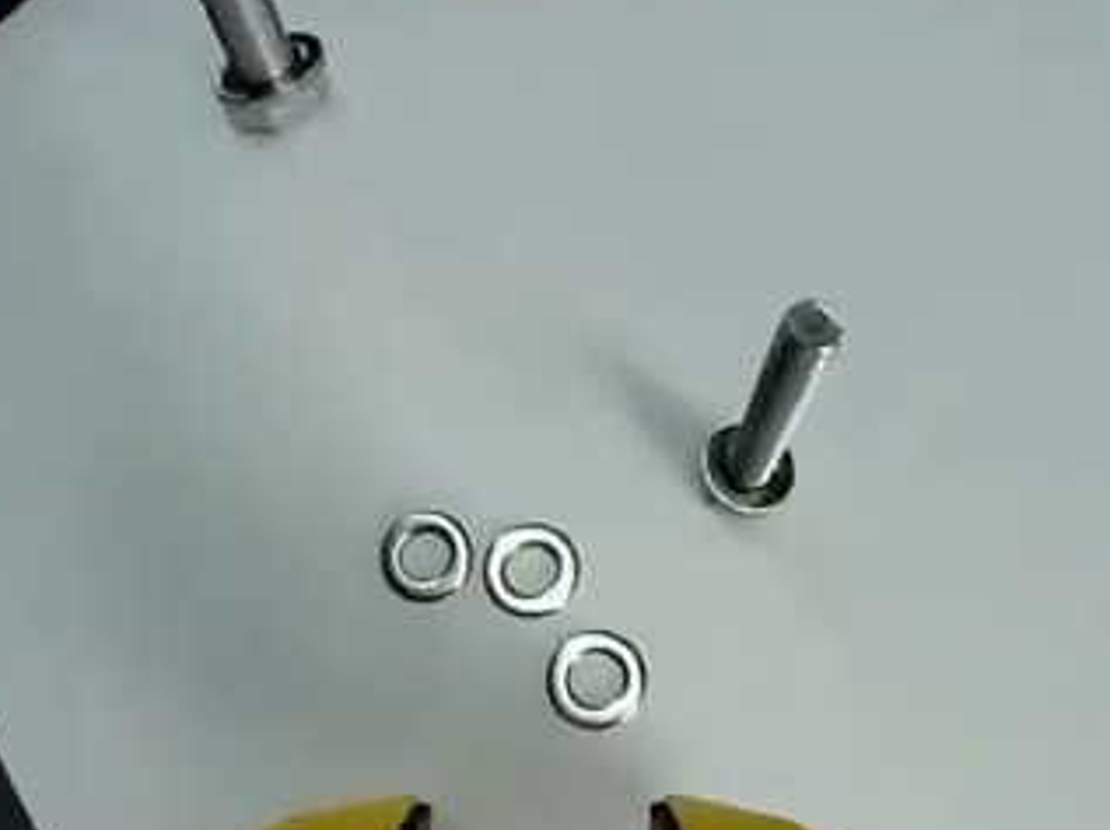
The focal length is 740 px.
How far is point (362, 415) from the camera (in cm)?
16.8
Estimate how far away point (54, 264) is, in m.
0.203
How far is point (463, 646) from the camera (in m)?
0.147
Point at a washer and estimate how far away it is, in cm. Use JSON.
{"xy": [533, 537], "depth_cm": 15.3}
